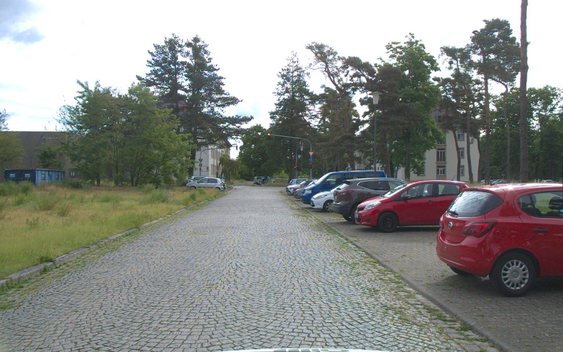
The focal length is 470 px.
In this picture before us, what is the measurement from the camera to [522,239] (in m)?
6.45

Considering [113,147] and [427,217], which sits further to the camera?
[113,147]

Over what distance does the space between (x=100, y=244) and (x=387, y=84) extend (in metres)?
40.6

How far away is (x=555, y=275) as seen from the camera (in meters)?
6.54

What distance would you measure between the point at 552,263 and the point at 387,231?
756 cm

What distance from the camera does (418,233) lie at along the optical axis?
13682 millimetres

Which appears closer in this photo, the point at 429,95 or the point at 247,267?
the point at 247,267

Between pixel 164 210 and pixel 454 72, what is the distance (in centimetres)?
6392

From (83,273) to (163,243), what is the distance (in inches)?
142

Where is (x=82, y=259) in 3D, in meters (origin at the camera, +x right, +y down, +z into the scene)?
(-4.10, 1.65, 9.52)

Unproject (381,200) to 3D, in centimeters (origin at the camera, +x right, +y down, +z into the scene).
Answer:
(285, 79, 1417)

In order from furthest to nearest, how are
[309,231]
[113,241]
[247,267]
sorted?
[309,231] > [113,241] > [247,267]

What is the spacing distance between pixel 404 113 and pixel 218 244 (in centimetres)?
4211

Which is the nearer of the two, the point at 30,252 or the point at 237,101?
the point at 30,252

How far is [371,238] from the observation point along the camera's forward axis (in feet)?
41.3

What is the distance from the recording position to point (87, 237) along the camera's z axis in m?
11.3

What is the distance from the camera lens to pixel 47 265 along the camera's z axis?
325 inches

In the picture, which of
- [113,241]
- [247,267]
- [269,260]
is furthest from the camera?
[113,241]

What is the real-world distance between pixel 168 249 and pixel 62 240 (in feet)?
7.53

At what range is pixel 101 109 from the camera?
45.0 m

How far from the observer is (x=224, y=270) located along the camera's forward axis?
774 centimetres

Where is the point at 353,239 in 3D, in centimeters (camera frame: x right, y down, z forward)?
(176, 165, 1237)

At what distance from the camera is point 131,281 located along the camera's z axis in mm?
7025
